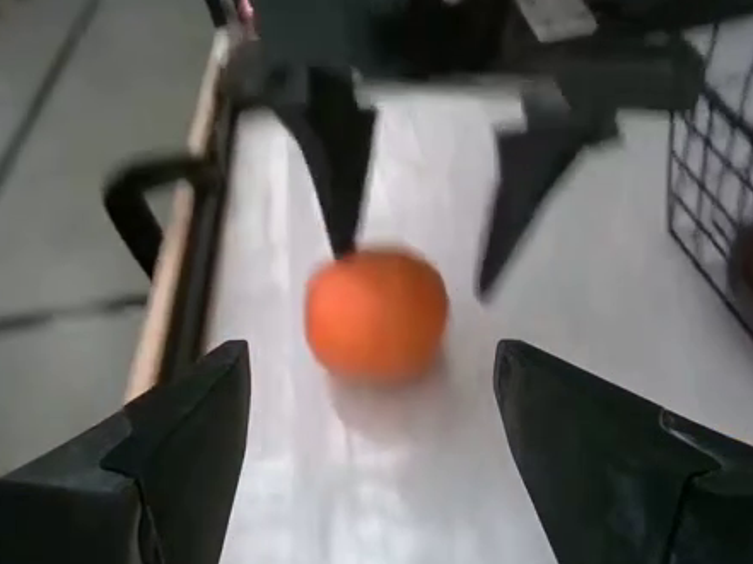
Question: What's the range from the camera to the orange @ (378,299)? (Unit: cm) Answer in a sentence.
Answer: Along the camera's viewing axis, the orange @ (378,299) is 25.5 centimeters out.

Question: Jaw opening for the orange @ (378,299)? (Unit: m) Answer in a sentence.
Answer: The width of the orange @ (378,299) is 0.068 meters.

